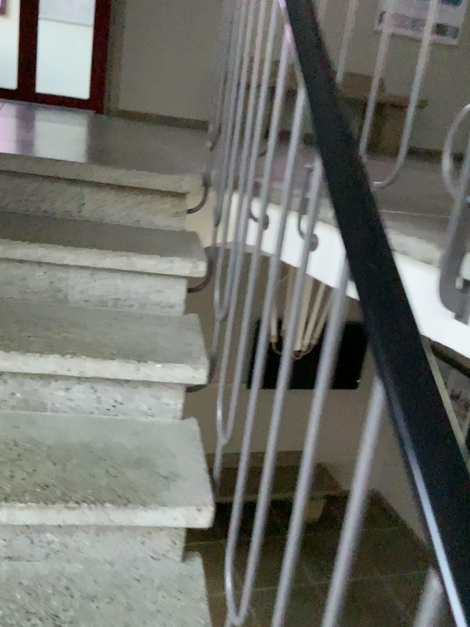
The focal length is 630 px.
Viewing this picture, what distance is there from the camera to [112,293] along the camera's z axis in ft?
5.40

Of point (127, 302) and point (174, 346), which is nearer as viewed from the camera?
point (174, 346)

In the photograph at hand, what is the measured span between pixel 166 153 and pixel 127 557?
4.76 feet

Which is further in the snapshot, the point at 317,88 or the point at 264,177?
the point at 264,177

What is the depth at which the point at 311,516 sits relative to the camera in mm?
756

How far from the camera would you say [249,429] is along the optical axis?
1051 millimetres

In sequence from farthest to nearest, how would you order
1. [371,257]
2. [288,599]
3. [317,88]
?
[317,88] → [288,599] → [371,257]

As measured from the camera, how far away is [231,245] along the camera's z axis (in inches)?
52.2

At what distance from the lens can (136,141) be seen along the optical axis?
2.36 m

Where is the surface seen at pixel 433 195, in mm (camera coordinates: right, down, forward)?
(701, -417, 2265)

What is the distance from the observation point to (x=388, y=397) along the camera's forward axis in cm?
54

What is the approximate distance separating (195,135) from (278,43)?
60.4 inches

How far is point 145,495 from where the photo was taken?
120cm

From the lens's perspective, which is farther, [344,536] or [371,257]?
[344,536]

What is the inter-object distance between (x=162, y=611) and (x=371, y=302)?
83 cm

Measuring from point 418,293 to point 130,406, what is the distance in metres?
0.70

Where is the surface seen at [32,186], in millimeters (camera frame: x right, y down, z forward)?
(-590, -370, 1847)

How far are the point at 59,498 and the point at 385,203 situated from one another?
1191mm

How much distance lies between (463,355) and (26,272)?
1.06m

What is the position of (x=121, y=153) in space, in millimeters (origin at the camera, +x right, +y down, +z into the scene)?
(-395, -555, 2216)

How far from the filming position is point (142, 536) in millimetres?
1241

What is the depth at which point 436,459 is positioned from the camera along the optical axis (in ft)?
1.51

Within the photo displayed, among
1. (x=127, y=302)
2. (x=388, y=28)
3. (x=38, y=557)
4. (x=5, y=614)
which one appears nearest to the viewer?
(x=5, y=614)
